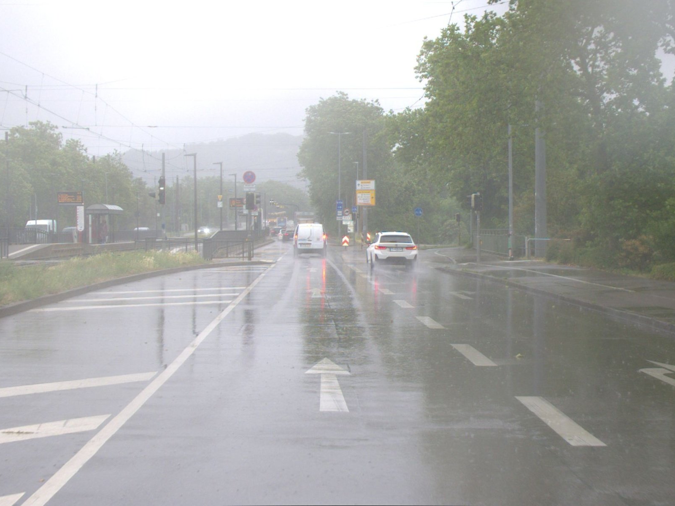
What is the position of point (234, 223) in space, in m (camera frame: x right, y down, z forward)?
(-5.67, -1.62, 79.28)

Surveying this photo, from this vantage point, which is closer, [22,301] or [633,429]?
[633,429]

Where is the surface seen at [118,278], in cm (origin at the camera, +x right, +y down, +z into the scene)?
(-524, 61, 3464)

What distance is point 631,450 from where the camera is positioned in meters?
10.0

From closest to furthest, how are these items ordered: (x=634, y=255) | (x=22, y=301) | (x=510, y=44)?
1. (x=22, y=301)
2. (x=510, y=44)
3. (x=634, y=255)

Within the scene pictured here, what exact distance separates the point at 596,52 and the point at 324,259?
1497 inches

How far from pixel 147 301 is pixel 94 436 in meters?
17.0

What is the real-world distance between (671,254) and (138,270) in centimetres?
1476

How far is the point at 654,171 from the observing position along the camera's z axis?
4612 centimetres

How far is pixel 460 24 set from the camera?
45.8 m

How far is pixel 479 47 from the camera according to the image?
150ft

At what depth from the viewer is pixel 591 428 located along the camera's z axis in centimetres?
1141

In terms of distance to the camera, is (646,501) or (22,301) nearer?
(646,501)

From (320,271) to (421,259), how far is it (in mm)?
22103

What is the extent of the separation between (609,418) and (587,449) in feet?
5.14

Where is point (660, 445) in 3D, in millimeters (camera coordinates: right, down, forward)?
(2324, 1379, 10409)

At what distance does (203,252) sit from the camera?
172 ft

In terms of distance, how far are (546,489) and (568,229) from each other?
55.9 metres

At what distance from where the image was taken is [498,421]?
1148cm

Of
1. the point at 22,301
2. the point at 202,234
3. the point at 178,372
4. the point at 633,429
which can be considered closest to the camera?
the point at 633,429

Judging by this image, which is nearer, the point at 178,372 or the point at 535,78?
the point at 178,372

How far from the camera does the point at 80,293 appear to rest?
97.0 feet

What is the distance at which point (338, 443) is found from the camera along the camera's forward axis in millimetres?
10368
